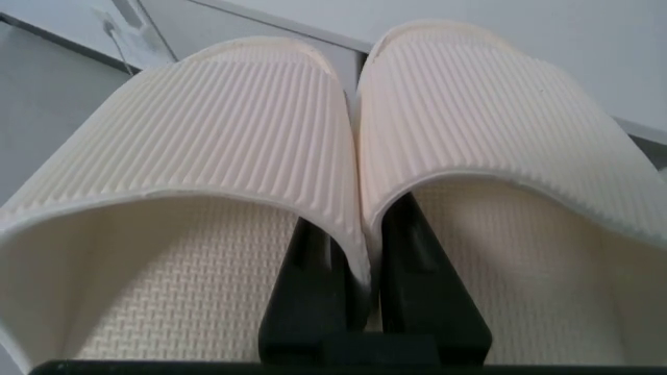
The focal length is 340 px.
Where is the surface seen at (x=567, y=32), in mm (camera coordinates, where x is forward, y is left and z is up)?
(288, -200, 130)

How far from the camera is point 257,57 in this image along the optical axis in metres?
0.161

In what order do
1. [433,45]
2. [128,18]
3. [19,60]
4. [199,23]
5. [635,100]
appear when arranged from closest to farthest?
[433,45]
[635,100]
[199,23]
[128,18]
[19,60]

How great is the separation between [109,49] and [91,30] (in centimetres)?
8.2

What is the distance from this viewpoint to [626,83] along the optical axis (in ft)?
0.862

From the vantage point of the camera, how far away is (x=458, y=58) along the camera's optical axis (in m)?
0.133

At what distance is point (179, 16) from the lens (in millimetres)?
383

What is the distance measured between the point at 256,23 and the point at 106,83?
1.443 metres

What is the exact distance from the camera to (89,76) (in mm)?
1468

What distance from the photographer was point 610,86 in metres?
0.263

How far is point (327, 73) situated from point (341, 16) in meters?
0.200

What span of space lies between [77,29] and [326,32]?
1.514 m

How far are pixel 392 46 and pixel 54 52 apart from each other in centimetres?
195.4

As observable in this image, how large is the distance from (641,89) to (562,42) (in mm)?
68

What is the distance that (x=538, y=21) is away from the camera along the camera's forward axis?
0.968ft

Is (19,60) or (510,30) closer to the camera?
(510,30)

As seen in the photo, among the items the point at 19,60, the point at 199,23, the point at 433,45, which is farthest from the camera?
the point at 19,60

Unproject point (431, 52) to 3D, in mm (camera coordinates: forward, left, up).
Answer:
(142, -41, 56)

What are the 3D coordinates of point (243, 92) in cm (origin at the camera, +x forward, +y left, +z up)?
(11.9, 3.1, 3.3)

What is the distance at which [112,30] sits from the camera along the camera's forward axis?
3.943ft

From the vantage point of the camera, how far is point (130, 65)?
1366 millimetres

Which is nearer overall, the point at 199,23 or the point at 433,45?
the point at 433,45
